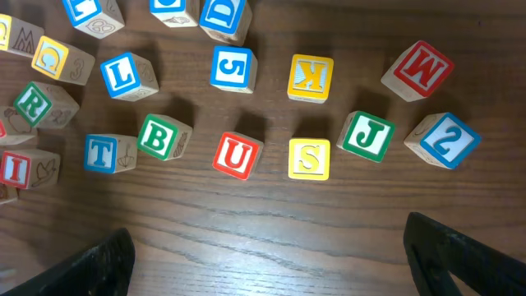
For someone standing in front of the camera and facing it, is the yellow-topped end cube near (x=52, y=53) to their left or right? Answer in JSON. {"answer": "right"}
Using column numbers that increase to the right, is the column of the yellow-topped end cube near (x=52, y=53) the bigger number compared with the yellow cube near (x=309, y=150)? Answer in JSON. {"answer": "no"}
